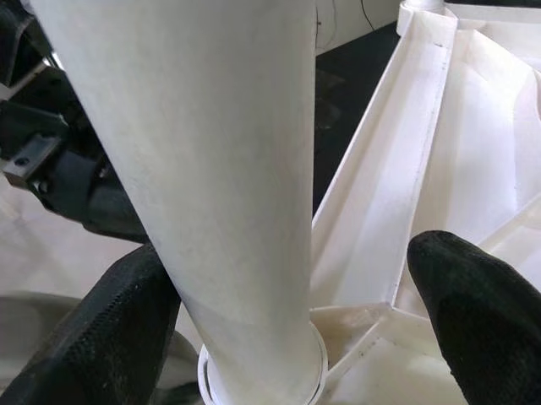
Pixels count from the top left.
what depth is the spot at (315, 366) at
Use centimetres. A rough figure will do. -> 10
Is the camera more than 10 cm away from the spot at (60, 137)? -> yes
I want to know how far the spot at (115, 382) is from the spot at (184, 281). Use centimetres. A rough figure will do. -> 2
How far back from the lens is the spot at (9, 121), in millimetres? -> 168
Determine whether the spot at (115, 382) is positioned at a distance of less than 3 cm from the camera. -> no
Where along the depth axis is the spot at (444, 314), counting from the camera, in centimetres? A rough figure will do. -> 8
